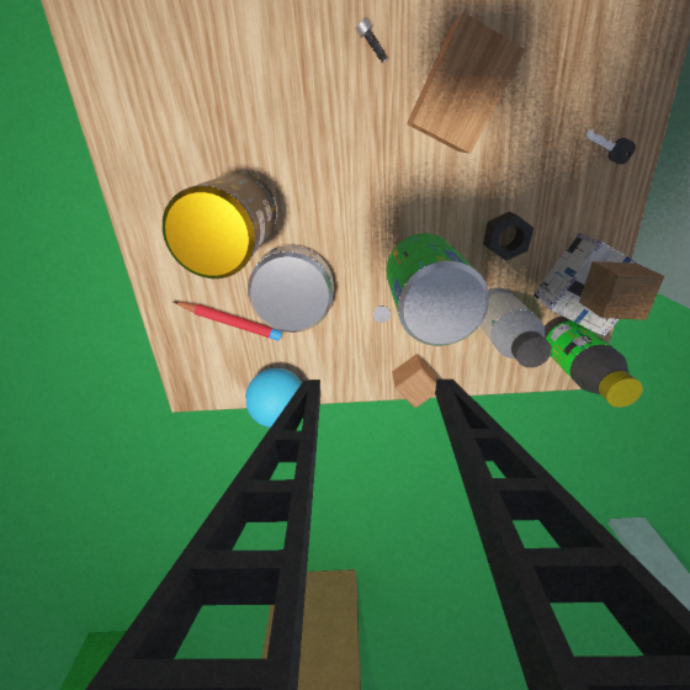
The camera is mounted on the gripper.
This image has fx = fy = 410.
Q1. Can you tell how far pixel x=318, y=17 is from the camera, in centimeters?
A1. Roughly 32.9 cm

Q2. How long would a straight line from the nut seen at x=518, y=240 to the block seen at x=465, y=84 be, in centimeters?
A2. Roughly 15.2 cm

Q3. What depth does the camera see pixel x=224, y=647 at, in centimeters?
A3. Roughly 219.8 cm

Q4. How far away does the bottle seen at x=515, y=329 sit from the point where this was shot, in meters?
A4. Roughly 0.365 m

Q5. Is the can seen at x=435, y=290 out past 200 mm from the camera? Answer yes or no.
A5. Yes

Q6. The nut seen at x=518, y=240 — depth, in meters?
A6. Roughly 0.402 m

